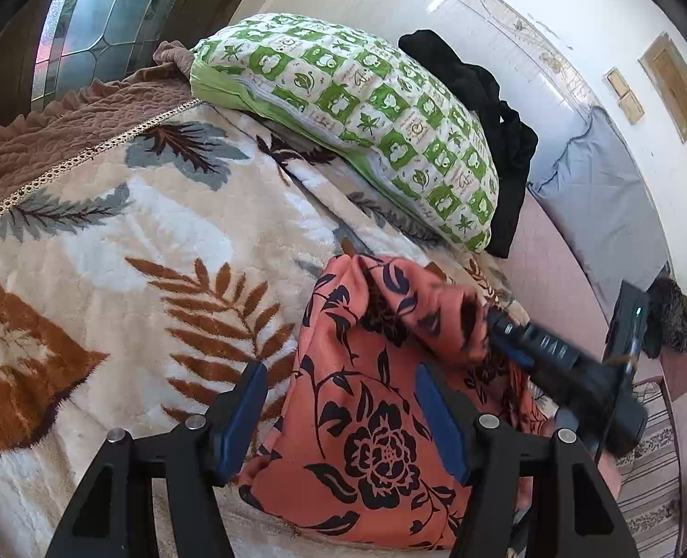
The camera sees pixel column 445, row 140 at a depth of 12.7 in.
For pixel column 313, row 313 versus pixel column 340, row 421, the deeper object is pixel column 313, row 313.
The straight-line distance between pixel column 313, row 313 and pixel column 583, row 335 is 29.8 in.
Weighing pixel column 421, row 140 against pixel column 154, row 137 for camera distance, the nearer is pixel column 154, row 137.
